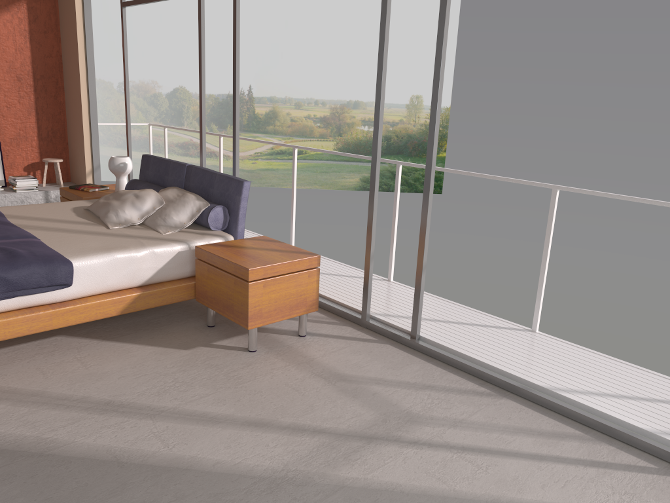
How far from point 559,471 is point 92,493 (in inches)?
78.4

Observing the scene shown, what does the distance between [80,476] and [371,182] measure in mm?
2380

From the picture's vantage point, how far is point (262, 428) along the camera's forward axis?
9.22ft

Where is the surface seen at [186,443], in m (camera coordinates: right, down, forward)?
(-0.68, 0.88, 2.66)

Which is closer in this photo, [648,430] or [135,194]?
[648,430]

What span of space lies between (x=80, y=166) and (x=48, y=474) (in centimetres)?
584

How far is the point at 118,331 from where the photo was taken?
3830mm

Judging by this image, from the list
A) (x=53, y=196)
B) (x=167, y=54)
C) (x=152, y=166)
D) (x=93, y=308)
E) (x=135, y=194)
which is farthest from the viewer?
(x=167, y=54)

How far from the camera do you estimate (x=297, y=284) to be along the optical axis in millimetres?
3695

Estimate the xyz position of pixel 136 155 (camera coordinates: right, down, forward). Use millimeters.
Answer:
(-8168, -3943, 23866)

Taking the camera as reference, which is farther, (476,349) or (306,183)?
(306,183)

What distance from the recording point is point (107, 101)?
23.3 meters

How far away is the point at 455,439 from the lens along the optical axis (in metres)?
2.80

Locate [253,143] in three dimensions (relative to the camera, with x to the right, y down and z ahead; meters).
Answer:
(-3.37, -4.45, 23.98)

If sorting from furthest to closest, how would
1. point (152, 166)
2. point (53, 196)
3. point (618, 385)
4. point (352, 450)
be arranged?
point (53, 196) > point (152, 166) > point (618, 385) > point (352, 450)

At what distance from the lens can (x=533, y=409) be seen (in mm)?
3111

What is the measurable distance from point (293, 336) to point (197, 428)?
3.92 feet

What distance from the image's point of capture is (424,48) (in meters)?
23.3

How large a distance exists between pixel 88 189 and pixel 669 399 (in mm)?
5009

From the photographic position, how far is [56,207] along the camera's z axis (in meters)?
4.76

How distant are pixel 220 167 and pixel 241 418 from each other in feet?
13.8

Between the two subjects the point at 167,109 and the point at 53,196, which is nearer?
the point at 53,196

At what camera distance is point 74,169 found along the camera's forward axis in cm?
764
